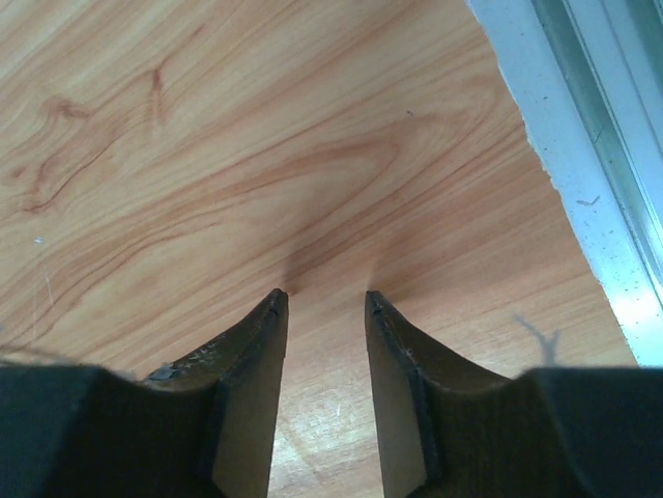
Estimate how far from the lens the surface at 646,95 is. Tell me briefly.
13.5 centimeters, roughly.

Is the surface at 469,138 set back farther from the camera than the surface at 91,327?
Nope.

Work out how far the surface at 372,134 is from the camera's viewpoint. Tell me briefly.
About 13.6 centimeters.

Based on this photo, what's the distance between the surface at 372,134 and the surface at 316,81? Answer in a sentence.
It's about 2.6 centimeters.

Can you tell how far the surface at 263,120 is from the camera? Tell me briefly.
Looks like 14.1 centimeters.

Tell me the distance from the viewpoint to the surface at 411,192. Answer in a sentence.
The depth is 14.0 centimeters.

